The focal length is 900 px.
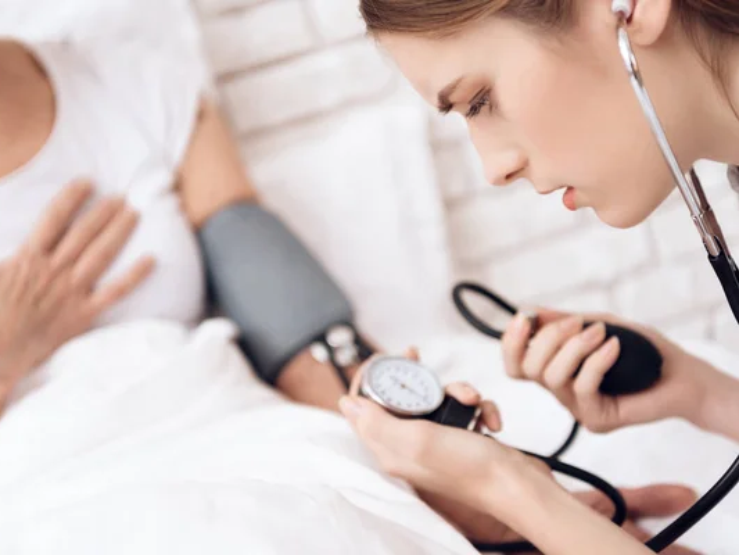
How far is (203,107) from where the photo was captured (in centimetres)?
114

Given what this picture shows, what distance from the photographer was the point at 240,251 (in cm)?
106

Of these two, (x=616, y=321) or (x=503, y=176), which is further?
(x=616, y=321)

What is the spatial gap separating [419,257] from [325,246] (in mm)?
131

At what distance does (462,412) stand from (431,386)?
37mm

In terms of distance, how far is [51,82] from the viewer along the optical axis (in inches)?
43.2

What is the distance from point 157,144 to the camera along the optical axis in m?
1.11

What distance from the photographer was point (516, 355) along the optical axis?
30.4 inches

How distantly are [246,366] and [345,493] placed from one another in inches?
12.8

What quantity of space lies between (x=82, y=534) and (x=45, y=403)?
0.28 meters

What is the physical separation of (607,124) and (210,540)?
1.24 ft

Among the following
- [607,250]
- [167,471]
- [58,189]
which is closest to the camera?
[167,471]

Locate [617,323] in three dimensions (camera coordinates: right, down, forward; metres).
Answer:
(0.22, 0.04, 0.79)

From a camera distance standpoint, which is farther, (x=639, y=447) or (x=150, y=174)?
(x=150, y=174)

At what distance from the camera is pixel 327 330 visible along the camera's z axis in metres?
1.02

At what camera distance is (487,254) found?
1.32 metres

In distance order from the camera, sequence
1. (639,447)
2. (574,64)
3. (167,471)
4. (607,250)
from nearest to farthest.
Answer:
(574,64) < (167,471) < (639,447) < (607,250)

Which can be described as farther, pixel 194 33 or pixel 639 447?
pixel 194 33

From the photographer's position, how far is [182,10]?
3.83ft

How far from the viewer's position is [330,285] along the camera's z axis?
41.1 inches

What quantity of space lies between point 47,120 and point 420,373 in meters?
0.60

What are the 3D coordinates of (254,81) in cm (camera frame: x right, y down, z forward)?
(-16, -27, 123)

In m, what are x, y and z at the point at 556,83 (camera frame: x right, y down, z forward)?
(0.12, -0.13, 0.60)
